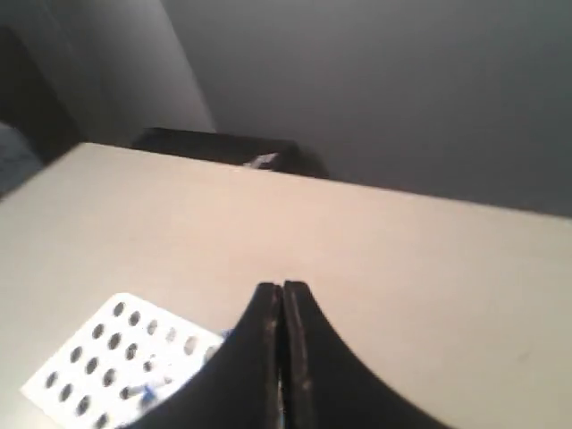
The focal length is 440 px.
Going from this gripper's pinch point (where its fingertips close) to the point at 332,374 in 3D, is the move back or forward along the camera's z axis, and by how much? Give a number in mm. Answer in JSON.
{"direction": "back", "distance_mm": 46}

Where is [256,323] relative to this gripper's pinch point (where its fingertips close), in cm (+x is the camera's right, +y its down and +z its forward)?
(-0.5, -0.6, -2.8)

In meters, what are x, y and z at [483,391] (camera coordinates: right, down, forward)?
(0.132, 0.130, 0.296)

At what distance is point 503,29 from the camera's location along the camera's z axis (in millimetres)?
547

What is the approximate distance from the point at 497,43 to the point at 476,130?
5.25 inches

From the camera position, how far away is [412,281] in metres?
0.38

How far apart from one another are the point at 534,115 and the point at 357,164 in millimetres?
316

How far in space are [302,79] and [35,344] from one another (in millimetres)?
563

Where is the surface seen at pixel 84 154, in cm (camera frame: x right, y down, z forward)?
(-36.2, -7.7, 80.1)

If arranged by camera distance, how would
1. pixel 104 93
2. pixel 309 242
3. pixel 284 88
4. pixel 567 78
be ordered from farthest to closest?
pixel 104 93 > pixel 284 88 > pixel 567 78 > pixel 309 242

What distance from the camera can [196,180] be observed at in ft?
2.02

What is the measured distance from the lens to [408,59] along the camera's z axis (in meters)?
0.64

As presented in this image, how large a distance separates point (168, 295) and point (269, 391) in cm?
40.7

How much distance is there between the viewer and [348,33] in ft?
2.18

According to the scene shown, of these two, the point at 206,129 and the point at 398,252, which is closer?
the point at 398,252

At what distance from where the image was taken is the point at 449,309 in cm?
34.9

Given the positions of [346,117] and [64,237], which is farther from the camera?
[346,117]

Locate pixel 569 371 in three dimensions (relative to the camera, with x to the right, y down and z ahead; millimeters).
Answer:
(186, 114, 289)

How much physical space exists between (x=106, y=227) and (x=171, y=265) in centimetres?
15.4

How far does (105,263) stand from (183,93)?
2.007 feet

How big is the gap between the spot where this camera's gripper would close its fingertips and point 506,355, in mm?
257

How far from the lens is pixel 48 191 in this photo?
2.373 feet

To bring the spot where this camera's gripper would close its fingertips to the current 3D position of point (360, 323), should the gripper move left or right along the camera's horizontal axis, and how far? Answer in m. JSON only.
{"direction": "right", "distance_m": 0.063}

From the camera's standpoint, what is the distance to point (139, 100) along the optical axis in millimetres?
1204

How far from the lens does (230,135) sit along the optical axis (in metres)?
1.06

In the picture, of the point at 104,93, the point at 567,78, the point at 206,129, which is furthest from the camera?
the point at 104,93

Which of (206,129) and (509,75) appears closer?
(509,75)
